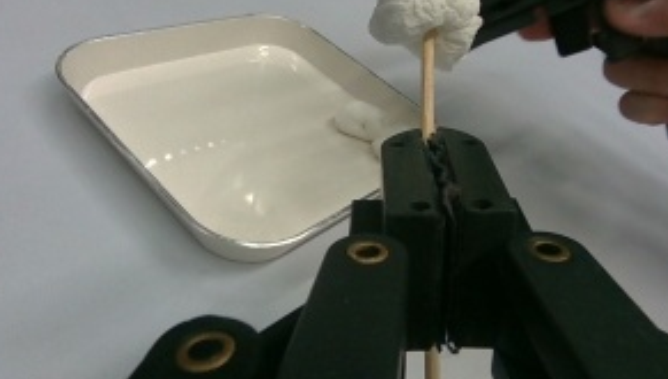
Estimate depth: the tray at pixel 125,53. Use centimeters.
26.1
Between the tray at pixel 125,53 and the spot at 189,258, what's the distance? Use centimeters.
12.6
Roughly how far is the spot at 290,198 from the spot at 368,17 in the actual scene? Use centimeters.
22.4
How far into the scene is the spot at 453,304, counting from the camera? Use centimeters.
8.2
Estimate how far from the lens the spot at 368,17 is. Use centimeters.
39.6
